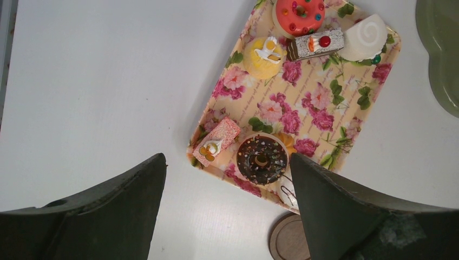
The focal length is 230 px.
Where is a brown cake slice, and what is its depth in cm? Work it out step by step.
Pixel: (317, 44)
Edges: (287, 51), (343, 39)
Size in pixels = √((343 - 287)² + (51 - 39)²) = 57 px
Actual size ≈ 7.1 cm
Distance = focal length · actual size / size in pixels = 230 · 7.1 / 57 = 28.6 cm
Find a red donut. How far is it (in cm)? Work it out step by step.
Pixel: (299, 14)
Edges: (273, 19), (323, 19)
Size in pixels = 323 - 273 = 50 px
Actual size ≈ 6.3 cm
Distance = focal length · actual size / size in pixels = 230 · 6.3 / 50 = 29.0 cm
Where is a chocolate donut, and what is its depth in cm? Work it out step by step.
Pixel: (262, 157)
Edges: (244, 141), (280, 177)
Size in pixels = √((280 - 244)² + (177 - 141)²) = 51 px
Actual size ≈ 6.6 cm
Distance = focal length · actual size / size in pixels = 230 · 6.6 / 51 = 29.8 cm
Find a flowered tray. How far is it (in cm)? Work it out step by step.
Pixel: (311, 104)
Edges: (225, 65), (360, 130)
Size in pixels = √((360 - 225)² + (130 - 65)²) = 150 px
Actual size ≈ 21.4 cm
Distance = focal length · actual size / size in pixels = 230 · 21.4 / 150 = 32.8 cm
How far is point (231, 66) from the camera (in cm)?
31.6
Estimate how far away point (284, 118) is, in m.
0.33
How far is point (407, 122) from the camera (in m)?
0.36
